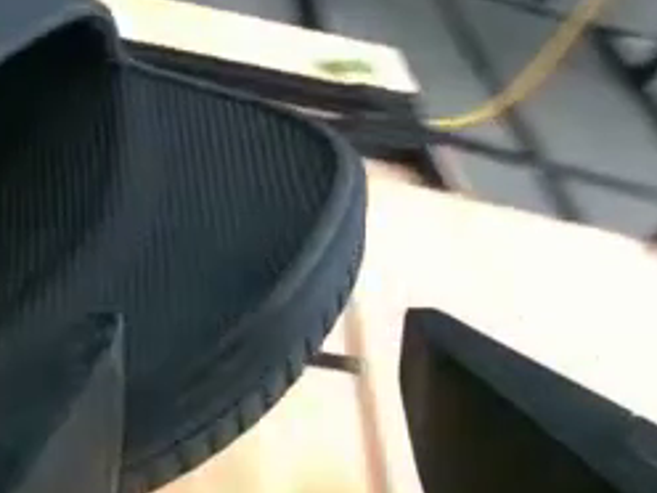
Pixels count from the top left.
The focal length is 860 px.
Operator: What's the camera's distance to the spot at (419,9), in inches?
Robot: 124.4 inches, roughly.
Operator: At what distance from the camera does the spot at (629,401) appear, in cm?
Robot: I'd say 39.4 centimeters.
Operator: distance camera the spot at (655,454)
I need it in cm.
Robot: It's 7.4 centimeters away.
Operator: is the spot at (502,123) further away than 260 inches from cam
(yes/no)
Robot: No.
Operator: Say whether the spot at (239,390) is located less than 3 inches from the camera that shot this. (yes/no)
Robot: No.
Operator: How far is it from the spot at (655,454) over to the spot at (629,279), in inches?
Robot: 16.2 inches or so.
